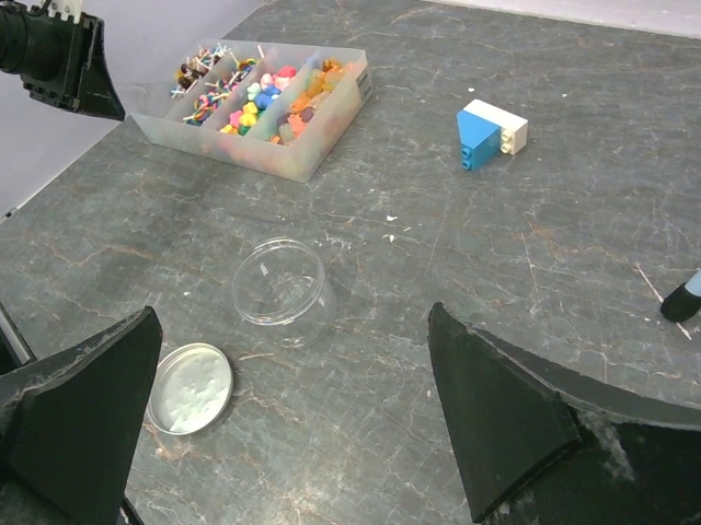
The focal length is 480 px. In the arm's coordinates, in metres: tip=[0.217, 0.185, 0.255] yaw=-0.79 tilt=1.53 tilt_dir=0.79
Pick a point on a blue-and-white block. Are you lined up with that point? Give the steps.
Blue-and-white block: at (479, 131)
Where the gripper would land, going straight down: (398, 484)
Error right in the image ≈ 0.123 m
Error up in the image ≈ 0.306 m
Image right, in the arm's axes = (cos(yaw), sin(yaw)) = (cos(-0.79), sin(-0.79)) = (0.704, -0.710)
Image up, in the arm's axes = (-sin(yaw), cos(yaw)) = (0.710, 0.704)
Move = error right × image right + error up × image up = 0.123 × (0.704, -0.710) + 0.306 × (0.710, 0.704) = (0.304, 0.128) m
Goal = tip + move = (0.217, 0.185) + (0.304, 0.128) = (0.521, 0.313) m
Length of the move = √(0.304² + 0.128²) = 0.330 m
Lined up (within 0.02 m)? 0.330 ≥ 0.02, so no
